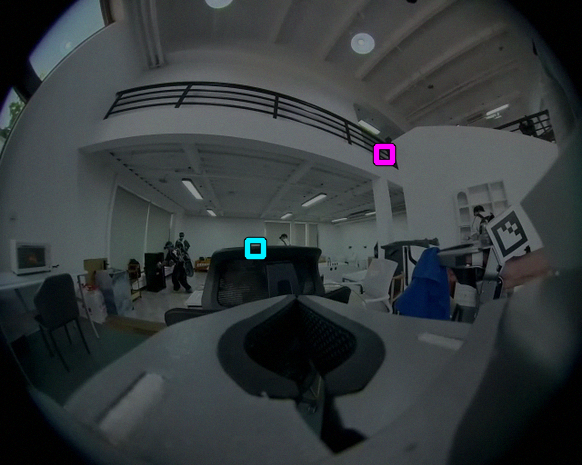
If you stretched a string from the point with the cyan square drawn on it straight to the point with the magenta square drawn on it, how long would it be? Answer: 3.95 m
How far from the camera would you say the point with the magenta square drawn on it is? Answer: 2.77 m
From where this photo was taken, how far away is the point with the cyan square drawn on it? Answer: 0.27 m
